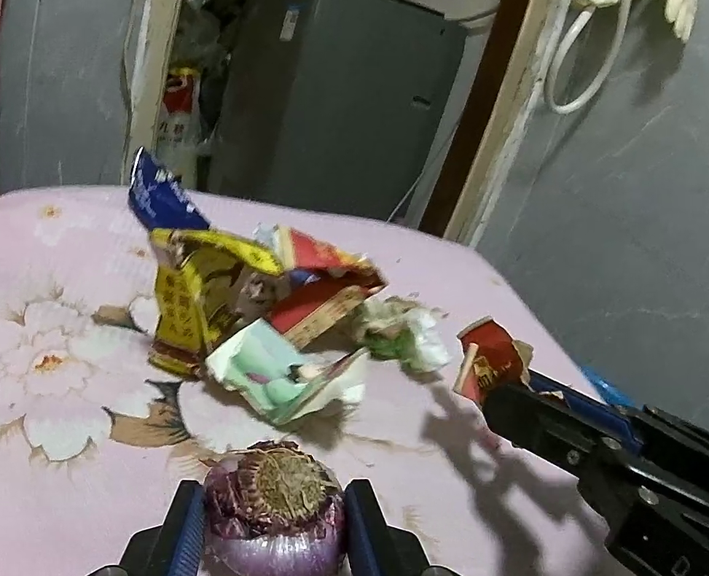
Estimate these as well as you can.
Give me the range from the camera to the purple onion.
~3.8 inches
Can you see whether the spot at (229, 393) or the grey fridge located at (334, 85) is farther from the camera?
the grey fridge located at (334, 85)
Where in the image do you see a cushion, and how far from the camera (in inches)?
not in the image
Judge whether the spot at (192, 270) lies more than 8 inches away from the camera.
no
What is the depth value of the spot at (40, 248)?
~8.3 inches
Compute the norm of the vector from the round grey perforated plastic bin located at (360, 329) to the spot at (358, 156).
not in frame
